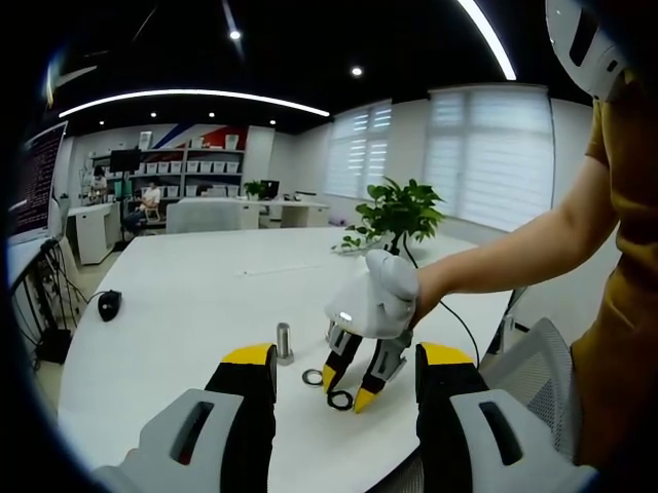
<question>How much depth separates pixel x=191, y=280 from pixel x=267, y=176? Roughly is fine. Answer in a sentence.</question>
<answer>How much farther pixel x=267, y=176 is than pixel x=191, y=280 from the camera: 4.8 metres.</answer>
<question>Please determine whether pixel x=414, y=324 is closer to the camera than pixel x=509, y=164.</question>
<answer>yes</answer>
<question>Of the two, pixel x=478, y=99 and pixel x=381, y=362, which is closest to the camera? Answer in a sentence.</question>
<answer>In the comparison between pixel x=478, y=99 and pixel x=381, y=362, the closer to the camera is pixel x=381, y=362.</answer>
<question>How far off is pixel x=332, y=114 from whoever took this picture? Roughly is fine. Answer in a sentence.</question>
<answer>The depth of pixel x=332, y=114 is 4.2 metres.</answer>
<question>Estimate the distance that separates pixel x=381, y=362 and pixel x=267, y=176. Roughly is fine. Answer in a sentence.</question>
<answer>distance from pixel x=381, y=362 to pixel x=267, y=176 is roughly 5.8 metres</answer>
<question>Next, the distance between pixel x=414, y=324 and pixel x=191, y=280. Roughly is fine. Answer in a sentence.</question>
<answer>In the real scene, pixel x=414, y=324 and pixel x=191, y=280 are separated by 0.6 metres, point to point.</answer>
